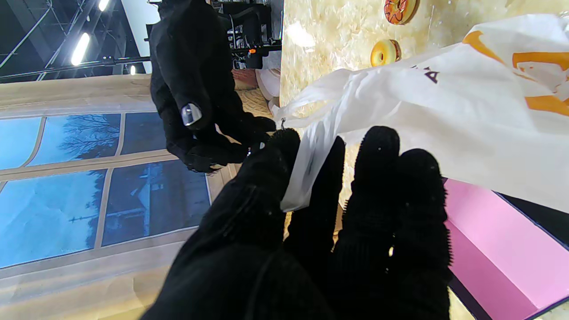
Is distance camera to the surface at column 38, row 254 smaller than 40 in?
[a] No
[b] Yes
[b]
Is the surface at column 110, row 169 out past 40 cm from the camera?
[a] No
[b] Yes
[b]
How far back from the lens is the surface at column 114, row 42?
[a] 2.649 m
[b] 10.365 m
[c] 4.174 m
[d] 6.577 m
[c]
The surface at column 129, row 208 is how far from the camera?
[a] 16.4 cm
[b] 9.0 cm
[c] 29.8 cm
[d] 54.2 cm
[d]
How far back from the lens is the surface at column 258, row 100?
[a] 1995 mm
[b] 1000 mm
[b]
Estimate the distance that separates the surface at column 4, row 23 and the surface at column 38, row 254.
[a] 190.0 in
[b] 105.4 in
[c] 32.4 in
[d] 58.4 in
[a]
